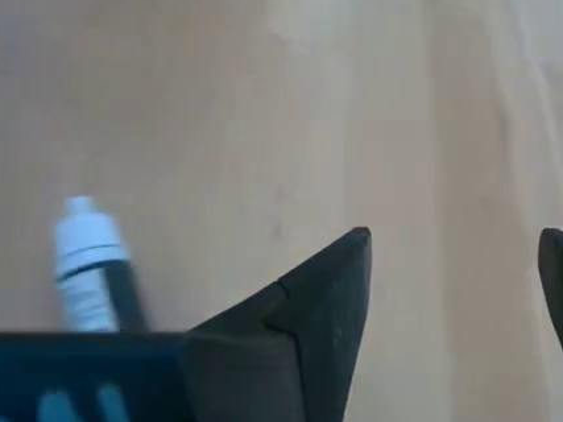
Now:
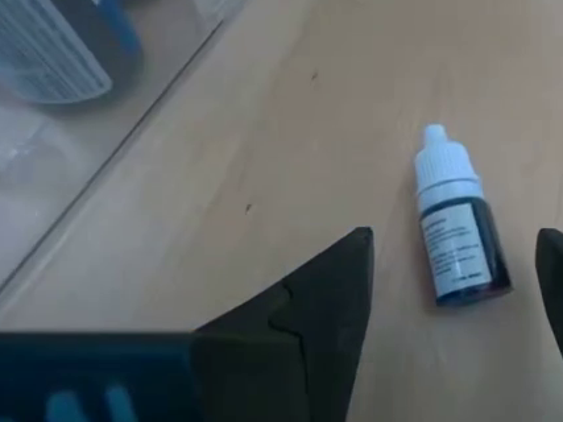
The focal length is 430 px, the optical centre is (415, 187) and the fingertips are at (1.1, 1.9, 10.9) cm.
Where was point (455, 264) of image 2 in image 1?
[86, 321]
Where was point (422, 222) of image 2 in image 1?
[60, 285]
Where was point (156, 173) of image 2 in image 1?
out of view
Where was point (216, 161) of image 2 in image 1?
out of view
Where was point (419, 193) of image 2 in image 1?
[58, 259]
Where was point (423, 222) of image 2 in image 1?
[61, 285]
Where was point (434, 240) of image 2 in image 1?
[70, 301]
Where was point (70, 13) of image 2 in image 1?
out of view
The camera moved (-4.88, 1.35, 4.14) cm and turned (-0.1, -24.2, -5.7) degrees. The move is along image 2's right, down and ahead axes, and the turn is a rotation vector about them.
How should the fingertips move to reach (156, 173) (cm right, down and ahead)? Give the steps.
Same point in image 1: out of view, so can't triangulate
Depth ≈ 11.4 cm
Right of the camera = (x - centre x) × depth / focal length = (156 - 415) × 11.4 / 430 = -6.9 cm
Down from the camera = (y - centre y) × depth / focal length = (173 - 187) × 11.4 / 430 = -0.4 cm
From the fingertips = (right, down, depth) - fingertips = (-6.9, -0.4, 11.4) - (1.1, 1.9, 10.9) = (-8.0, -2.3, 0.5) cm
Would closing now pinch that exact spot? no
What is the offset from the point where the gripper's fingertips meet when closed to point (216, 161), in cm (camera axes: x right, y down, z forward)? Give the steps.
Same point in image 1: out of view, so can't triangulate
Depth ≈ 11.8 cm
Right of the camera = (x - centre x) × depth / focal length = (216 - 415) × 11.8 / 430 = -5.5 cm
Down from the camera = (y - centre y) × depth / focal length = (161 - 187) × 11.8 / 430 = -0.7 cm
From the fingertips = (right, down, depth) - fingertips = (-5.5, -0.7, 11.8) - (1.1, 1.9, 10.9) = (-6.6, -2.6, 0.9) cm
Would closing now pinch that exact spot? no
